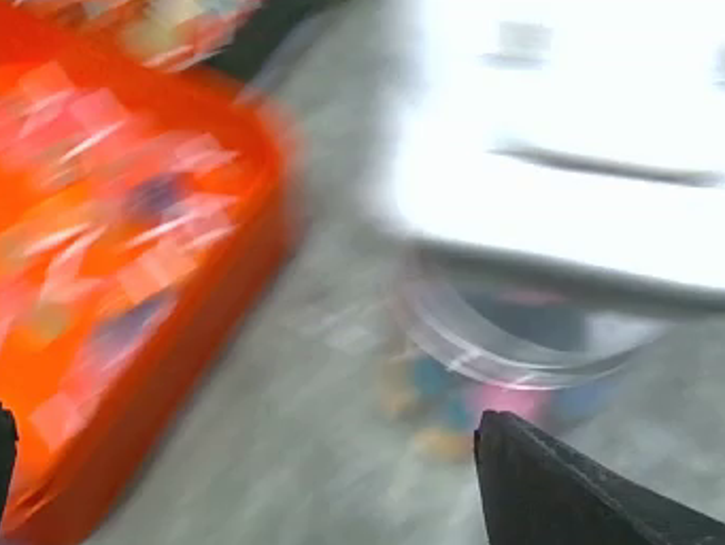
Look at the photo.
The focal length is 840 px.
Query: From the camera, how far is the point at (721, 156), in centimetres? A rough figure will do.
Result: 8
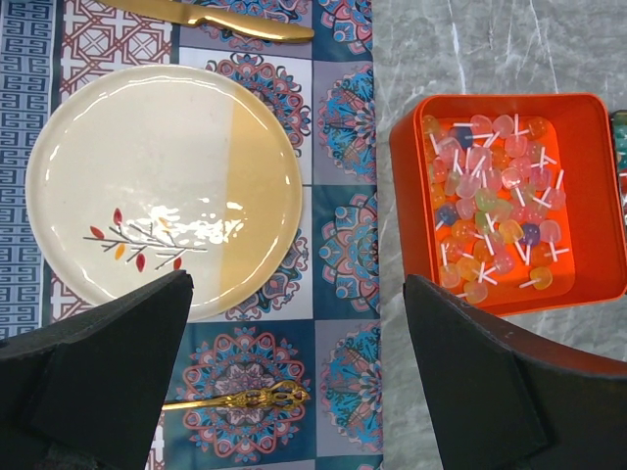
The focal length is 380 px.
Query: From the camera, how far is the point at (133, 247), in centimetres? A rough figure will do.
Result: 30
